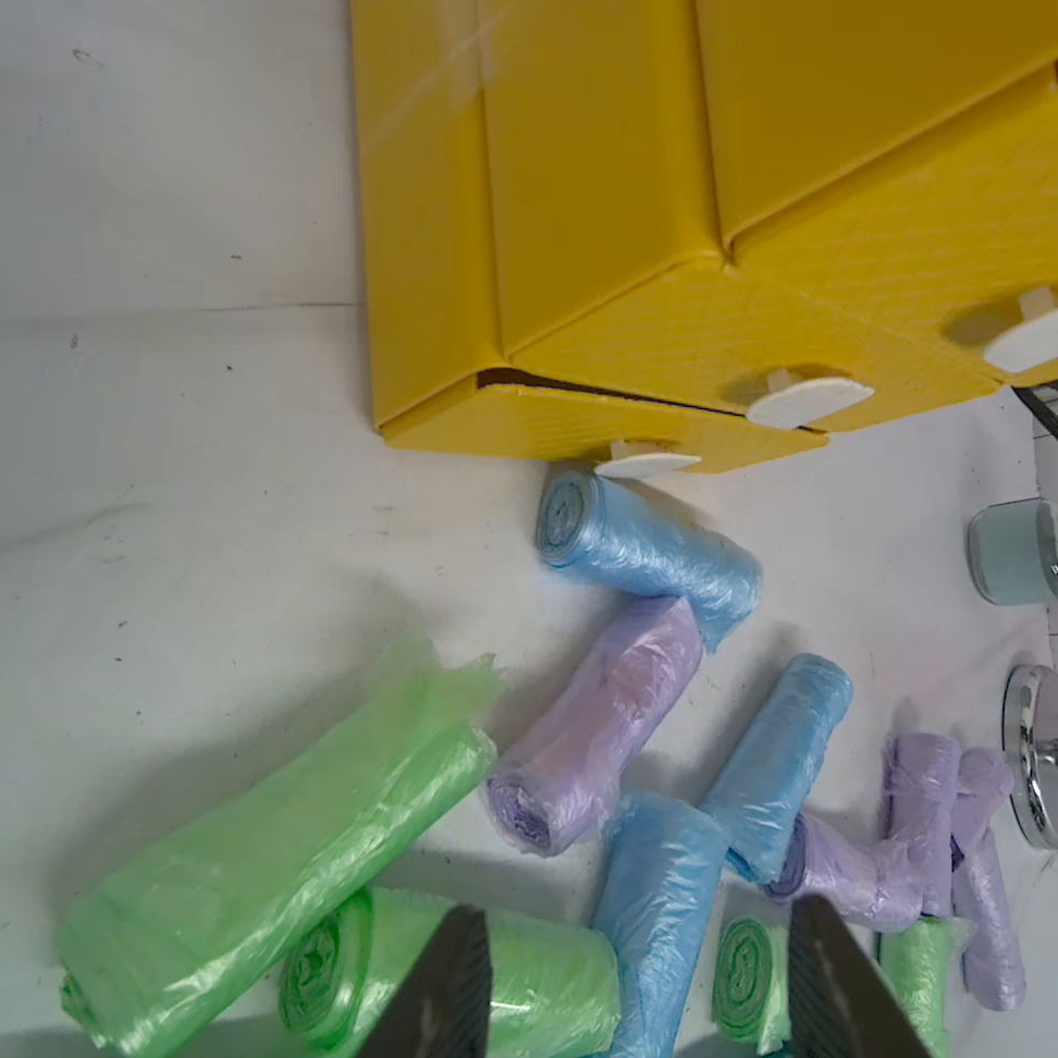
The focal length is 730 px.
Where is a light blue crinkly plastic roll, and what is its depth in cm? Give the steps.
Pixel: (758, 792)
Edges: (731, 858), (815, 655)
Span in pixels = √((815 - 731)² + (858 - 655)²) = 220 px
True span ≈ 10.8 cm
Distance from the camera = focal length × true span / span in pixels = 730 × 10.8 / 220 = 35.8 cm
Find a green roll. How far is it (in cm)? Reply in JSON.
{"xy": [192, 920], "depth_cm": 16.6}
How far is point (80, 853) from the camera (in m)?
0.179
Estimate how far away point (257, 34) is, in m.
0.243
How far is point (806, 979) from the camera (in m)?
0.081
